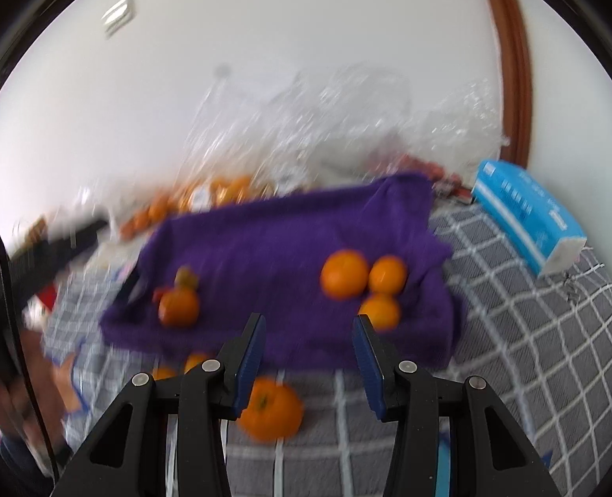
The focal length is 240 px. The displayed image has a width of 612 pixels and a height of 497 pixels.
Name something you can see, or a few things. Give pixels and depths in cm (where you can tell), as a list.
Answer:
- grey checked cloth [520, 305]
- loose orange [271, 407]: 11.5 cm

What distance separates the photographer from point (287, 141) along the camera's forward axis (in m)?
0.324

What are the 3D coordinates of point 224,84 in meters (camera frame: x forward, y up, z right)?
(0.279, 0.239, -0.118)

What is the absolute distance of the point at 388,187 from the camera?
10.79 inches

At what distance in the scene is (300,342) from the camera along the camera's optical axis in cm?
14.6

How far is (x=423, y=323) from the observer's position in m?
0.136

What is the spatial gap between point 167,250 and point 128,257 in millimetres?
123

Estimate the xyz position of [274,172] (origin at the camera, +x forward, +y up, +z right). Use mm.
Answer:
(341, 111, -46)

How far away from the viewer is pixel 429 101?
0.357m

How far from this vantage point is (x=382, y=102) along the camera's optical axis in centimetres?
23.6

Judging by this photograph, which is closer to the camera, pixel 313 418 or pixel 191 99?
pixel 313 418

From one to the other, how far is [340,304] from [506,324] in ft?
0.481

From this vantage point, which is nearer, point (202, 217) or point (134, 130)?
point (202, 217)

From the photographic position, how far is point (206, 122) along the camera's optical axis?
13.30 inches

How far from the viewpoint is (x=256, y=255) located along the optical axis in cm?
27.3

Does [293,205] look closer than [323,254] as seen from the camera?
No

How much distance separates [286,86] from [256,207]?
0.786 ft

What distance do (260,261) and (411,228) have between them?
0.525ft
